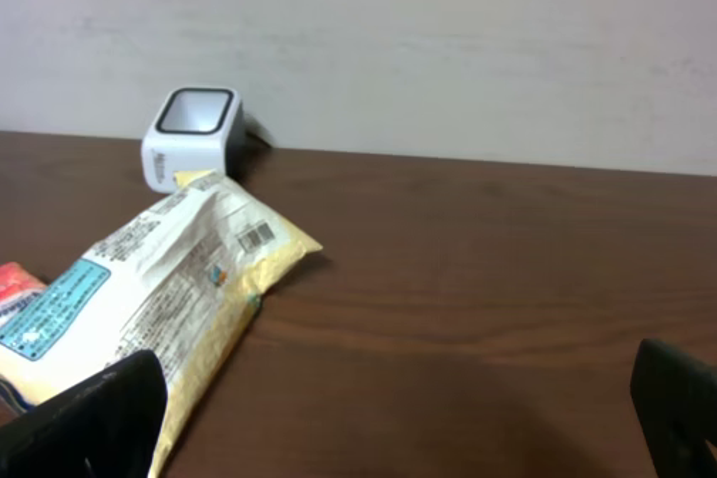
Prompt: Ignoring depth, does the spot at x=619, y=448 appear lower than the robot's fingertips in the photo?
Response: yes

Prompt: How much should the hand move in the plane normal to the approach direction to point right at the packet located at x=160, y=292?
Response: 13.7 cm left, then 8.1 cm down

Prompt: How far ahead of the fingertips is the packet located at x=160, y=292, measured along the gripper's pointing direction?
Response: 15.7 cm

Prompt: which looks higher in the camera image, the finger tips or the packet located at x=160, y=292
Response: the packet located at x=160, y=292

